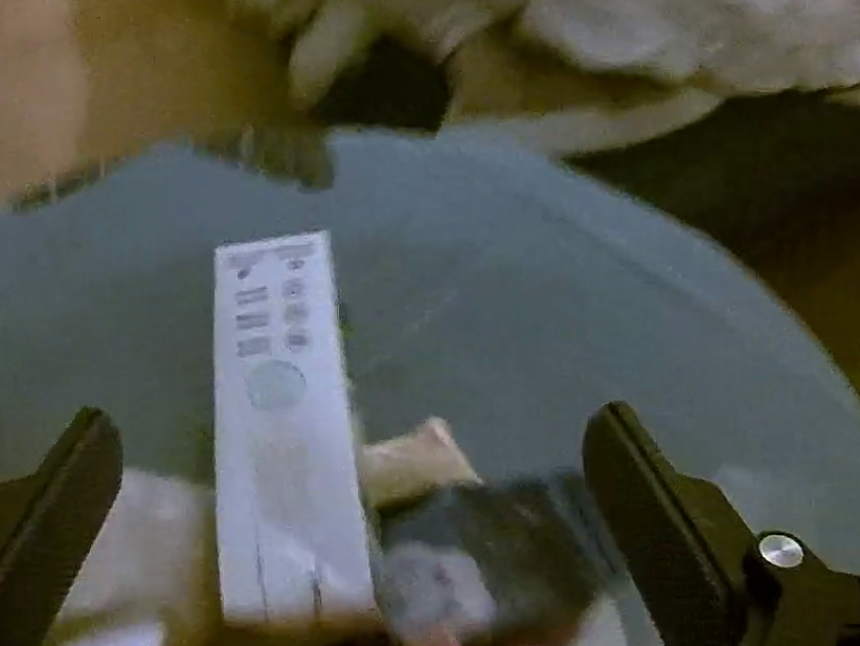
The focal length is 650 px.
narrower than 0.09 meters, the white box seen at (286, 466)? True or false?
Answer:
True
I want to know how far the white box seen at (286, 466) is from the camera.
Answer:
17.1 centimeters
